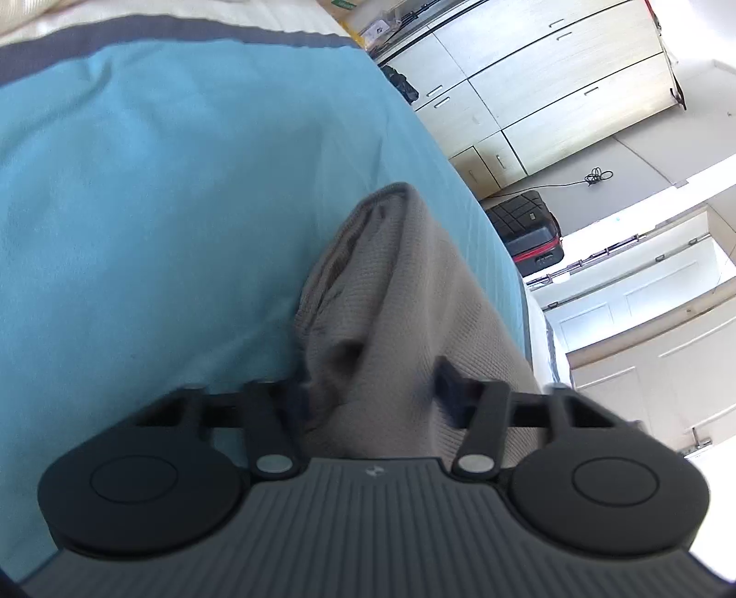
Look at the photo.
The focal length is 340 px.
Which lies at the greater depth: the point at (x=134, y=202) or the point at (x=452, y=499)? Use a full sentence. Of the point at (x=134, y=202) and the point at (x=452, y=499), the more distant from the viewpoint is the point at (x=134, y=202).
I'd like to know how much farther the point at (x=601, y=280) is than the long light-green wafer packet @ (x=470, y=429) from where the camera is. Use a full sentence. No long light-green wafer packet in view, so I can't say.
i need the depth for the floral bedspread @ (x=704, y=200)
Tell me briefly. I can't see the floral bedspread here.
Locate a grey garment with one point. (x=396, y=294)
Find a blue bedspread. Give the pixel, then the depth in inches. (x=138, y=185), 5.0 inches
